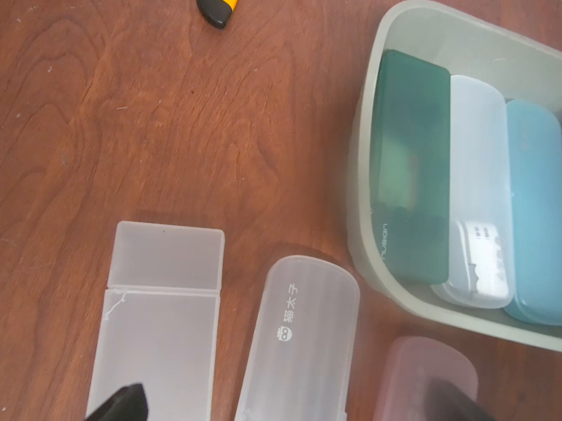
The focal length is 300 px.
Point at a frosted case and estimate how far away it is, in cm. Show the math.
Pixel: (290, 417)
Edge pixels: (247, 366), (347, 388)
Size in pixels = √((347 − 247)² + (388 − 366)²) = 102 px
True size ≈ 7.5 cm
Distance from the camera = focal length × true size / size in pixels = 300 × 7.5 / 102 = 22.1 cm
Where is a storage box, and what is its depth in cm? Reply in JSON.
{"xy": [533, 73], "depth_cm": 30.5}
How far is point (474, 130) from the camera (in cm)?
30.3
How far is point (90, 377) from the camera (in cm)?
19.9
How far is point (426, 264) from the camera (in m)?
0.24
